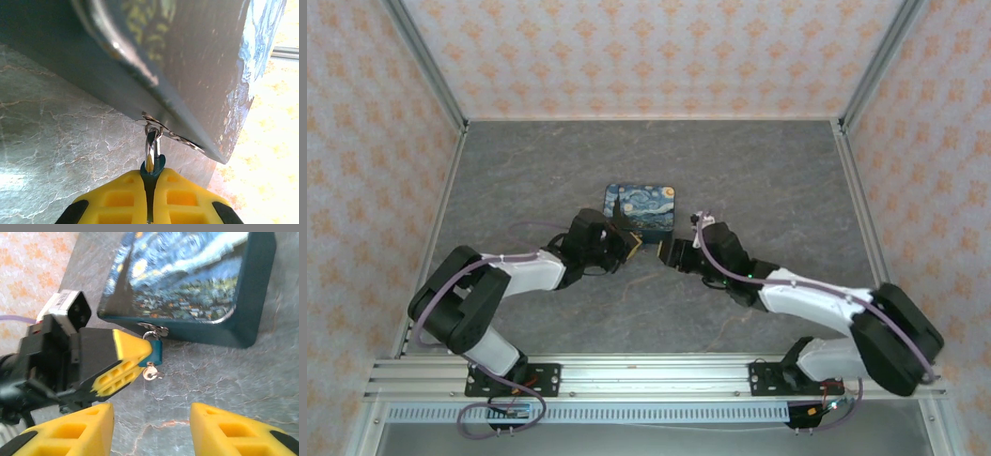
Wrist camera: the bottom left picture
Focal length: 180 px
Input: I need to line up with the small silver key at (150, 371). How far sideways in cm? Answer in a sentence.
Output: The left-right offset of the small silver key at (150, 371) with respect to the end effector is 0.1 centimetres left.
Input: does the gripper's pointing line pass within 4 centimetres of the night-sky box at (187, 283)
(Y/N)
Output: N.
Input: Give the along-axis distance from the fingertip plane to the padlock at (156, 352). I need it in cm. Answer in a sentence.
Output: Along where the gripper points, the separation between its tips and the padlock at (156, 352) is 9.1 centimetres.
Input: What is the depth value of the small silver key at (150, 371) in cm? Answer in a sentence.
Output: From the viewpoint of this photo, the small silver key at (150, 371) is 18.1 centimetres away.
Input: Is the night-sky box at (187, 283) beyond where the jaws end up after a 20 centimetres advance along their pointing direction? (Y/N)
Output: N.
